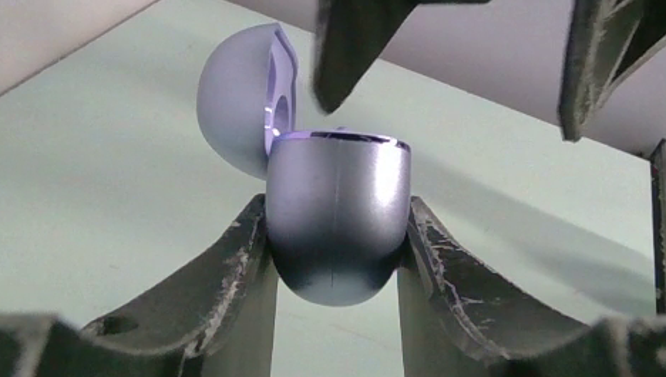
Is point 450,76 further away from the camera than point 467,158?
Yes.

Taking 7.3 cm as the threshold, is point 320,187 beyond it from the camera?
Yes.

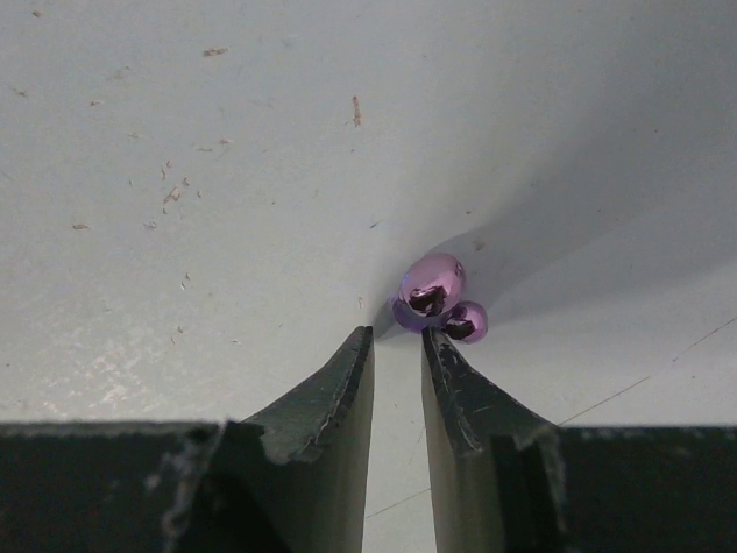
Is point 609,355 further away from the camera than point 543,130?
Yes.

Taking 6 cm as the threshold, is point 259,275 beyond it from the camera?
Yes.

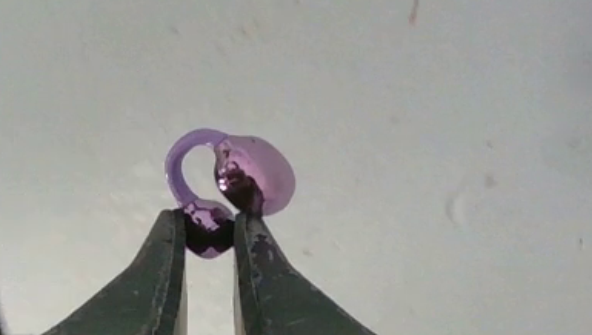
Is point 549,200 further away from the camera than point 205,111?
No.

Taking 46 cm as the threshold, is point 408,76 beyond it from the camera?
No.

